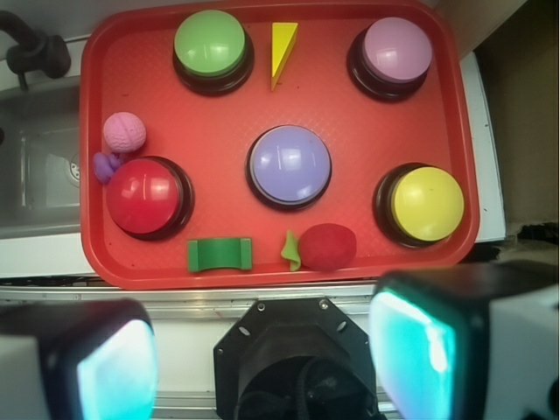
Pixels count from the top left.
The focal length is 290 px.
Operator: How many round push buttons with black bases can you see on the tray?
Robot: Five buttons.
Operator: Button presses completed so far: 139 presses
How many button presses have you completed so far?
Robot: I have completed 139 presses so far.
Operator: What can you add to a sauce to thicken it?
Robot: Cornstarch mixed with cold water.
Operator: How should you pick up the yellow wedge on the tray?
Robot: Grip it gently across its narrow sides.
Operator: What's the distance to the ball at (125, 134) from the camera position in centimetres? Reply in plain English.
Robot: Somewhere near 27.5cm.
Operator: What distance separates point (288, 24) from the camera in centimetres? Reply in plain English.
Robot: Close to 29.3cm.
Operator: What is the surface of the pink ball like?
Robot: It is covered in a textured pattern of dimples and grooves.
